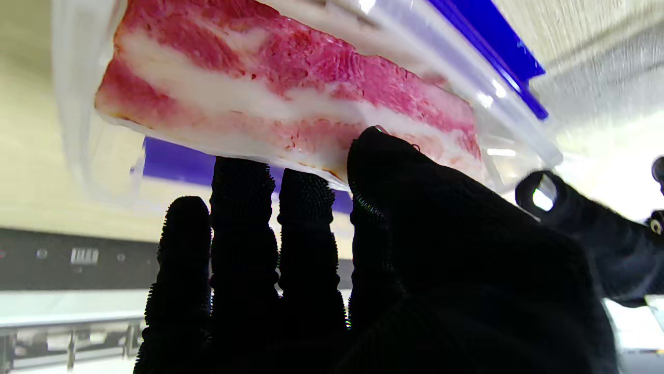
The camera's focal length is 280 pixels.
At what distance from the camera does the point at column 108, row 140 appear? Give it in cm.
around 19 centimeters
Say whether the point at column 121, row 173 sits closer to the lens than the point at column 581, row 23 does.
no
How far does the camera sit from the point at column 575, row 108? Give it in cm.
around 22 centimeters
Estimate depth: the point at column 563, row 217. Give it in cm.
around 14 centimeters
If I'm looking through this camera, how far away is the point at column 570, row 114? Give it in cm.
around 22 centimeters
